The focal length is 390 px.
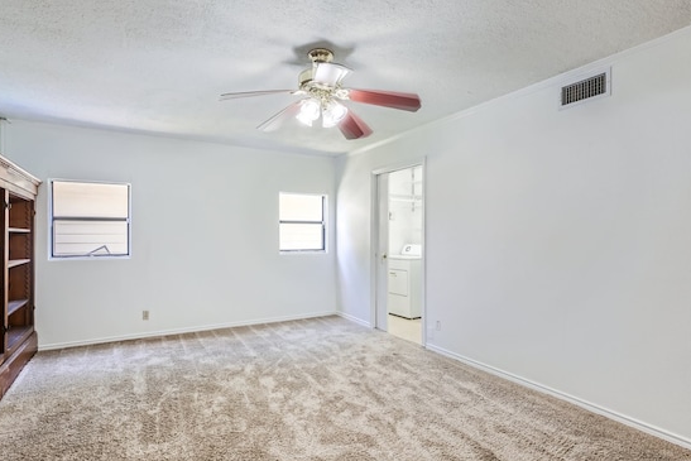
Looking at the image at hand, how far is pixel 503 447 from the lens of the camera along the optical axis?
231 cm

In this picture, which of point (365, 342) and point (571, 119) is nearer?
point (571, 119)

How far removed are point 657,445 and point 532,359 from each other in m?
0.91

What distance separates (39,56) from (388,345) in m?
3.94

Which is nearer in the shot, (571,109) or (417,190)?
(571,109)

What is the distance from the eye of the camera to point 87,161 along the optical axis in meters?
4.19

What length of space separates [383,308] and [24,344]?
3836mm

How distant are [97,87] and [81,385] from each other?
2408 millimetres

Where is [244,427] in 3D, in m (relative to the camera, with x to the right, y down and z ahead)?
(-0.65, 1.27, 2.48)

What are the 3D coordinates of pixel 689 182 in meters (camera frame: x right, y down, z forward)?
(1.97, -0.28, 2.34)

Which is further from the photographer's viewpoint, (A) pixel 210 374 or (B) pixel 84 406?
(A) pixel 210 374

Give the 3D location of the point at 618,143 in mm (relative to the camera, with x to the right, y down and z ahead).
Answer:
(1790, -576, 2649)

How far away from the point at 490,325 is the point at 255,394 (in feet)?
6.90

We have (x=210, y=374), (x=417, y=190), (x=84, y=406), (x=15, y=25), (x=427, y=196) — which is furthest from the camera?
(x=417, y=190)

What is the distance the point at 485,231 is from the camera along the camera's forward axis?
11.8 ft

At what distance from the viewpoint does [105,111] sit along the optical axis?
356 cm

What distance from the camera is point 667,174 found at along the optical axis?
2421 millimetres

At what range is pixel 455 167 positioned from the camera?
3.89 metres

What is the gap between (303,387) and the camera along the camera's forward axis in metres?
3.14

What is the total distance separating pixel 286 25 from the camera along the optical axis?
82.7 inches

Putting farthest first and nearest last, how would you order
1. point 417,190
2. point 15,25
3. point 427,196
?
point 417,190 → point 427,196 → point 15,25

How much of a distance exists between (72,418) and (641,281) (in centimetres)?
381

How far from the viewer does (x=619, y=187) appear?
2.64 metres
